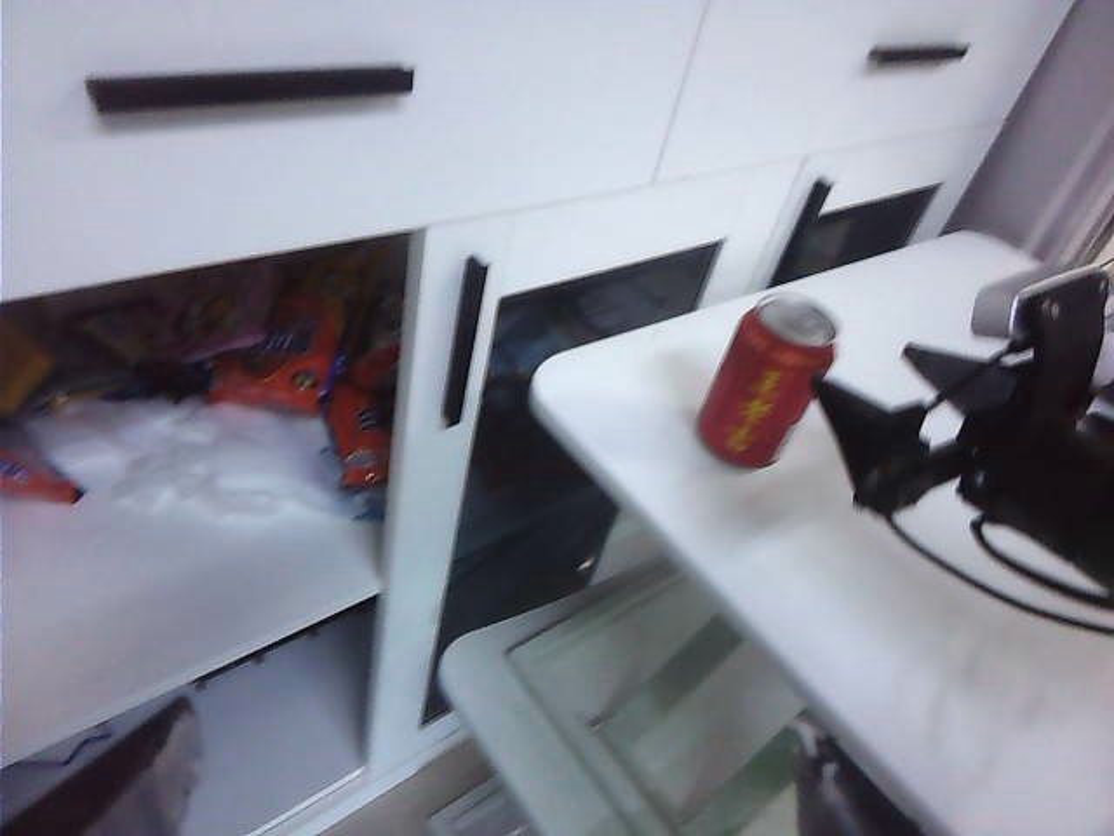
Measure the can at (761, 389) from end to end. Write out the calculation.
Actual size ≈ 12.2 cm
Endpoints: (726, 460), (806, 300)
Apparent size = √((806 − 726)² + (460 − 300)²) = 179 px
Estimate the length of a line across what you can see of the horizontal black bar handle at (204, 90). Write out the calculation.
Actual size ≈ 14.7 cm
Endpoints: (89, 95), (411, 82)
Apparent size = √((411 − 89)² + (95 − 82)²) = 322 px
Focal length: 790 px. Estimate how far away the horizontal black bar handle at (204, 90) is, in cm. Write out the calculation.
Distance = focal length × actual size / apparent size = 790 × 14.7 / 322 = 36.1 cm
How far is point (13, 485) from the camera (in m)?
0.701
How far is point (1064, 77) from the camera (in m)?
0.889
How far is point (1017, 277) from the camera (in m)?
0.375
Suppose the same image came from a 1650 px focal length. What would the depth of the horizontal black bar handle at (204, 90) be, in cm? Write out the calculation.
Distance = focal length × actual size / apparent size = 1650 × 14.7 / 322 = 75.3 cm
